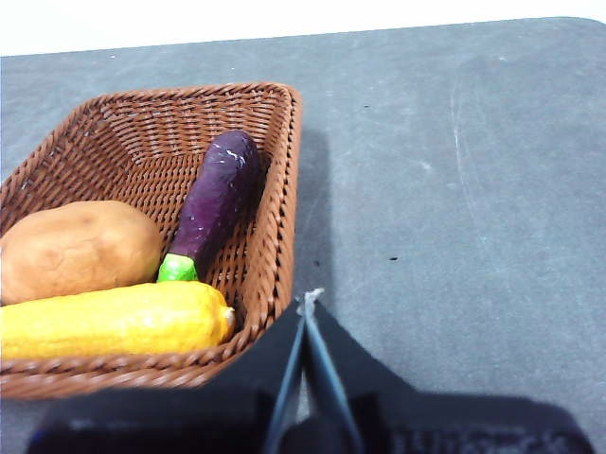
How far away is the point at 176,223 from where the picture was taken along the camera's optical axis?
0.317m

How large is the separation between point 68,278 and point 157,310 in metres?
0.056

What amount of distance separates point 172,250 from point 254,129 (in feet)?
0.546

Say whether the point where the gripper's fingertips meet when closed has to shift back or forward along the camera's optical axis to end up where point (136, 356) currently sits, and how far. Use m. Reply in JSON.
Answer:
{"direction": "forward", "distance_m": 0.037}

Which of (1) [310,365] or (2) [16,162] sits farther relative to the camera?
(2) [16,162]

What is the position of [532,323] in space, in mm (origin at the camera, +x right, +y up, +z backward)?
(126, -56, -243)

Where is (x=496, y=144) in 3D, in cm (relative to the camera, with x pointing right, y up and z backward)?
(16.9, 7.4, -38.9)

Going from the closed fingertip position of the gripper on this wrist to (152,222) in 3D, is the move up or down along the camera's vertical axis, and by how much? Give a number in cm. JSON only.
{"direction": "up", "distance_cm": 2.8}

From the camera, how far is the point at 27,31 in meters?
0.683

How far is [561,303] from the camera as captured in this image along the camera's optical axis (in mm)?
253

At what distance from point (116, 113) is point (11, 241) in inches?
7.36

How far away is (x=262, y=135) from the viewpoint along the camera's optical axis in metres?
0.378

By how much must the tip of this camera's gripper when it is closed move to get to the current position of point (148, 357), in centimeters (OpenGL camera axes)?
(-6.4, -2.6, -3.5)

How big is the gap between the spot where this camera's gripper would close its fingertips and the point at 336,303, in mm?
134

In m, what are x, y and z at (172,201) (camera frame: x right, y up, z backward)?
(-0.109, 0.019, -0.338)

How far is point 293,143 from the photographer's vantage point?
0.297m

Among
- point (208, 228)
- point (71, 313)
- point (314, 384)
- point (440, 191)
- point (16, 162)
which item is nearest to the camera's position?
point (314, 384)

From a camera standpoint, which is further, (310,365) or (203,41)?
(203,41)

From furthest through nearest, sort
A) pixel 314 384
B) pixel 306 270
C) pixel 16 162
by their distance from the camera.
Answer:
pixel 16 162, pixel 306 270, pixel 314 384

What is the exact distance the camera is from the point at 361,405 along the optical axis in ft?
0.214

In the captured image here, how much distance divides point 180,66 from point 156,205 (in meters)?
0.351

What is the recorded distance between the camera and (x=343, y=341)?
9.8cm

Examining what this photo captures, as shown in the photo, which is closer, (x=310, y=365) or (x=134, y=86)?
(x=310, y=365)

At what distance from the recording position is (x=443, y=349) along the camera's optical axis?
235 mm

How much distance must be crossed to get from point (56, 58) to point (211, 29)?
0.814ft

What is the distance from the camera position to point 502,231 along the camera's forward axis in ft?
0.990

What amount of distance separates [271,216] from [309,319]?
0.434 feet
